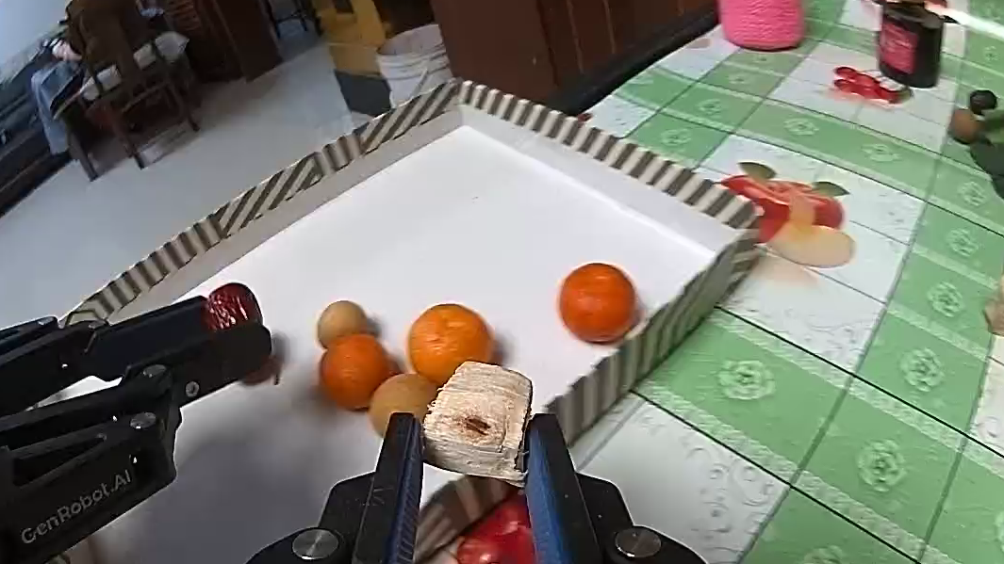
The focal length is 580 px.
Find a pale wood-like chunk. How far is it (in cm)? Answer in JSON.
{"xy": [475, 422], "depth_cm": 11.3}
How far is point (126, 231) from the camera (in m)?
2.272
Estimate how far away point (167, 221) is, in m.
2.216
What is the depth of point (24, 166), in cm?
328.7
